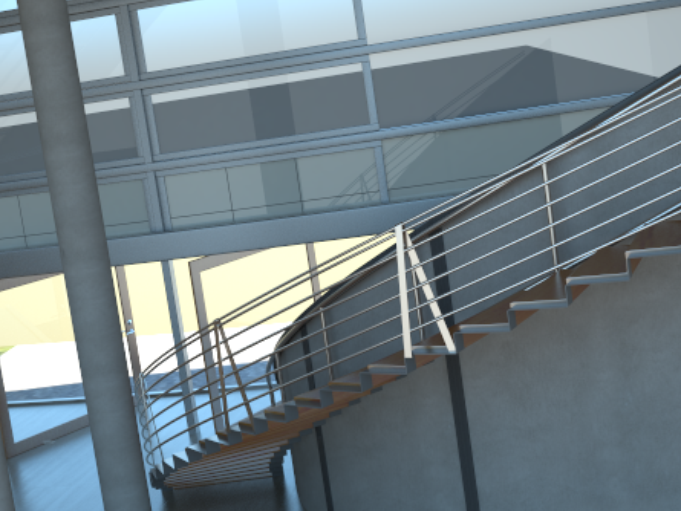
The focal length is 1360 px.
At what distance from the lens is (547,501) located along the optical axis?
30.7 feet

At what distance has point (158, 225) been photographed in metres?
14.5

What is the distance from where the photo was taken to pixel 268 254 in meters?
15.2

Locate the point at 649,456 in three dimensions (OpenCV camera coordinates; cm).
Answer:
(201, 131, 900)

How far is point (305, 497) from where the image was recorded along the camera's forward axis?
1175cm

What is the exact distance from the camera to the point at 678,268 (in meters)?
8.72

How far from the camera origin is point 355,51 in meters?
13.9

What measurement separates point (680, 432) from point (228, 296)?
6640mm

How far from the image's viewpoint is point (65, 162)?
1042 centimetres

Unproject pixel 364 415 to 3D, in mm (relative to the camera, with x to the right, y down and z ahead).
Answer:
(182, 1217, 10365)

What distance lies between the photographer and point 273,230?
14089 mm

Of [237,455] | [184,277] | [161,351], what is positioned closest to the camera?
[237,455]

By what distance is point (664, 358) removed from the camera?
29.0ft

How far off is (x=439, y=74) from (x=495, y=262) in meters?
5.10

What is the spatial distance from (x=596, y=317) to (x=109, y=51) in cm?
729

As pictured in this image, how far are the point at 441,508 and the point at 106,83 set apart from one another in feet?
21.9

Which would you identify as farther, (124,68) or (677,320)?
(124,68)

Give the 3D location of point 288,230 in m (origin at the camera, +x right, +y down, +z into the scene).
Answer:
(-0.54, -0.26, 14.07)

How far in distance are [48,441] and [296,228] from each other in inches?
157

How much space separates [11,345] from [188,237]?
2.52 m

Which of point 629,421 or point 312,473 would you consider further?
point 312,473

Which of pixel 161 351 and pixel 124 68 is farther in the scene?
pixel 161 351

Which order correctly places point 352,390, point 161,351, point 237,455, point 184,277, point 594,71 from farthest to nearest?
point 184,277 → point 161,351 → point 594,71 → point 237,455 → point 352,390
